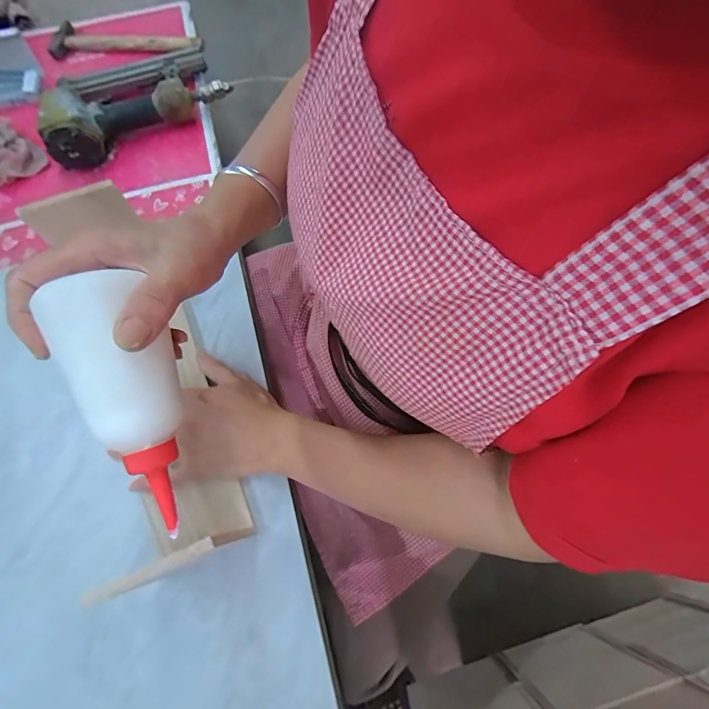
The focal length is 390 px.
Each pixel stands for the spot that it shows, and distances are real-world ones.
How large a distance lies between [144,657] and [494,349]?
38.2 centimetres

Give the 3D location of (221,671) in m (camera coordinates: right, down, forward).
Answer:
(-0.111, 0.264, 0.321)

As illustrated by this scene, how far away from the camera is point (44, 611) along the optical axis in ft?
1.087

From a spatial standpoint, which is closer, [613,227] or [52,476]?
[613,227]

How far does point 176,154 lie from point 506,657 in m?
0.812

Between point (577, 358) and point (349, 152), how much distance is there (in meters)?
0.156

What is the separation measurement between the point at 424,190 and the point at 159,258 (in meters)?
0.161

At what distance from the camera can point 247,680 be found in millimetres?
320

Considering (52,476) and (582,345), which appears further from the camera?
(52,476)

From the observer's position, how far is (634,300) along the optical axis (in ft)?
0.397

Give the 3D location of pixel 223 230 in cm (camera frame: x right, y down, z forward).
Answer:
(-9.2, -8.8, 27.2)

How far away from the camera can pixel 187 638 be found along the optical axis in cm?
32.9

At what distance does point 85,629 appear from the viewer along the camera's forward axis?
0.327m

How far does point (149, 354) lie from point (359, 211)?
5.70 inches

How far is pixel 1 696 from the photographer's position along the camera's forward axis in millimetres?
311

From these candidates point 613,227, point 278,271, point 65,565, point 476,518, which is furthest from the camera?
point 278,271

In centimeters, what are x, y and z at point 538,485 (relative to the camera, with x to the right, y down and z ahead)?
(9.7, 7.0, 20.4)

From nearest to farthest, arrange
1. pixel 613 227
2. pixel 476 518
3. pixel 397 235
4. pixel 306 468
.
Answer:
1. pixel 613 227
2. pixel 397 235
3. pixel 476 518
4. pixel 306 468

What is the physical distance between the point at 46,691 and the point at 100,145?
23.93 inches

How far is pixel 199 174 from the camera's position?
1.754 ft

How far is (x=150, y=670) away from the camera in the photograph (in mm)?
320

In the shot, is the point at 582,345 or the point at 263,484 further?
the point at 263,484

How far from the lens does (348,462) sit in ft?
0.985
